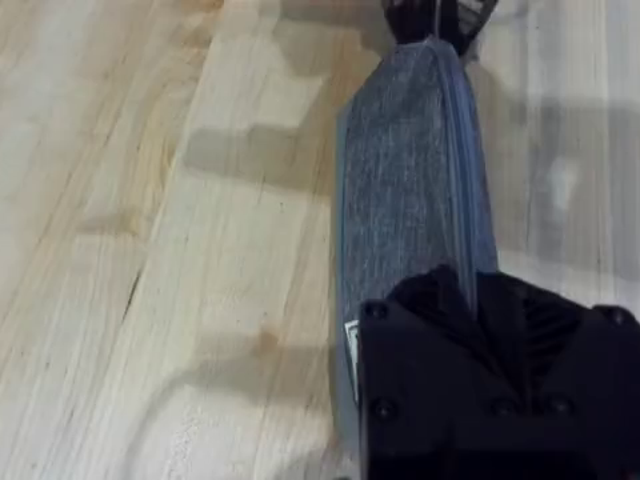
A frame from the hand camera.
depth to the surface at 142,212: 30.9 centimetres
the surface at 64,46 z-depth: 35.8 centimetres
spatial distance the surface at 619,226 to the surface at 148,79: 32.6 centimetres
extra camera distance the surface at 367,31 compared to the surface at 619,226: 6.0 centimetres
the surface at 148,79 vs the surface at 103,442 closest: The surface at 103,442
real distance the surface at 367,31 to the surface at 142,212: 20.3 centimetres
